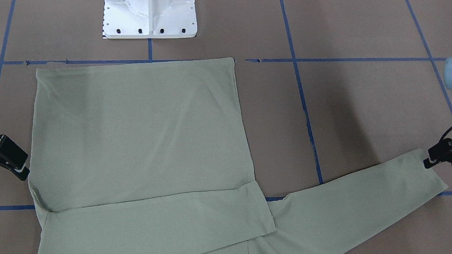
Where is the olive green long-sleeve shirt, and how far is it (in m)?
(140, 187), 0.842 m
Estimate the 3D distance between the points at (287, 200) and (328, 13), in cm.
62.9
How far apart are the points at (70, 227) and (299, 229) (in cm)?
50.4
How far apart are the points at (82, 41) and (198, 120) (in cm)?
39.9
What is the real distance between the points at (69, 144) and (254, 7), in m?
0.680
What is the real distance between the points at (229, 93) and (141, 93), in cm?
23.0
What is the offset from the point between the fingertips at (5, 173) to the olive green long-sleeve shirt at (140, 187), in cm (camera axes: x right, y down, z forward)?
22.0, 4.3, 19.4
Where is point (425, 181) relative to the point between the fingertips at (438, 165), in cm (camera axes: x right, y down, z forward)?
-1.6, 3.8, 2.2
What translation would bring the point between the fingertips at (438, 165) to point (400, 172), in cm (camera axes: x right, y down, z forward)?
-7.5, 1.8, 2.8
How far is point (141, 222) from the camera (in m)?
0.810
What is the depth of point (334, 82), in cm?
100.5
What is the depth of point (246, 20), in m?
1.075
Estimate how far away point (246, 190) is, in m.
0.839
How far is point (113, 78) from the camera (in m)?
0.967
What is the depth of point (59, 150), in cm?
87.7
